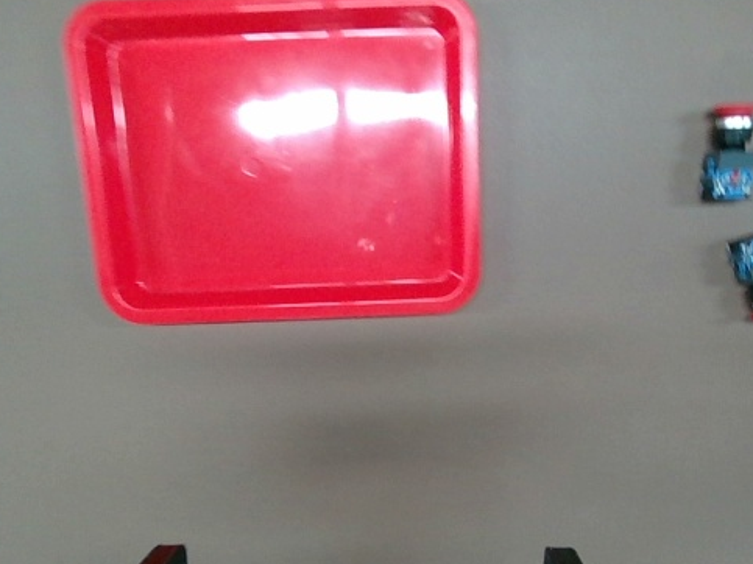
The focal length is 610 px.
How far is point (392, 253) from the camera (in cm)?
54.7
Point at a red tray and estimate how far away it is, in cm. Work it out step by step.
Position in the image: (278, 142)
Edges: (81, 163), (477, 148)
Size in the image = sqrt((477 - 81)^2 + (163 - 148)^2) = 396 px
Real size ≈ 33.2 cm
Depth = focal length * real size / size in the image = 610 * 33.2 / 396 = 51.1 cm
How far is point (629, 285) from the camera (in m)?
0.556
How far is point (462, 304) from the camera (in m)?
0.530
